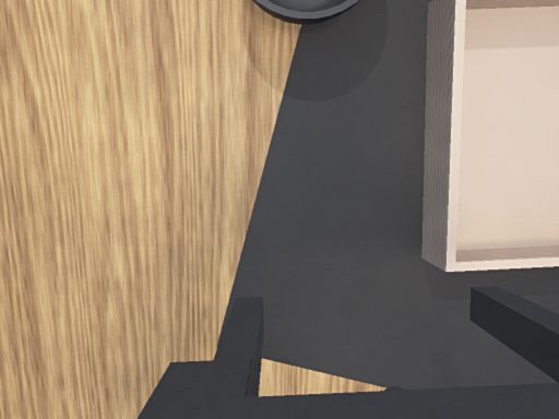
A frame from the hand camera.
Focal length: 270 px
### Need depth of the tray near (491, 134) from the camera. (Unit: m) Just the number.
0.160

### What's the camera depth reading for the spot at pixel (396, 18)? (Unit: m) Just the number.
0.154

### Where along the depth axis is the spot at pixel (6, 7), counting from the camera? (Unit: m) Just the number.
0.150

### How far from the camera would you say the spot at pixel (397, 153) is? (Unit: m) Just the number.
0.163

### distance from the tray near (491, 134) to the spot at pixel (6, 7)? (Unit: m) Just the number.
0.288

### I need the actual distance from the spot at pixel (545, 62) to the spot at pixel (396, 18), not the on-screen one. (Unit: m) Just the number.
0.090

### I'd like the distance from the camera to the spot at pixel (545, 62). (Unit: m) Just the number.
0.155

